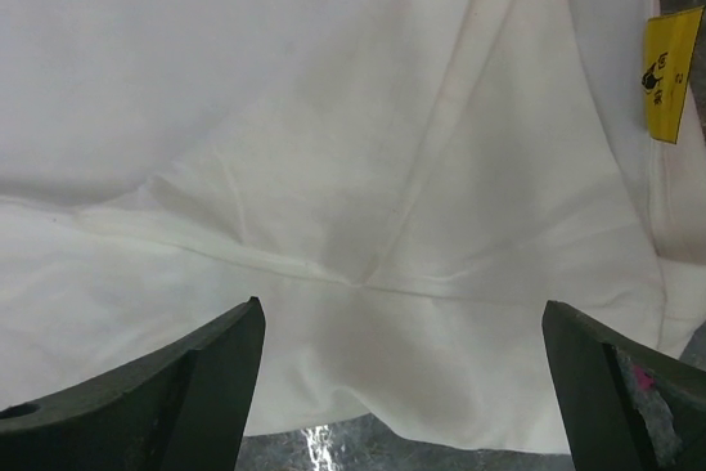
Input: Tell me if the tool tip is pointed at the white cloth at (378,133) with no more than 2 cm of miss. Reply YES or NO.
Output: YES
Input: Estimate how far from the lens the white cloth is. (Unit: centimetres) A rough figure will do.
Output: 20 cm
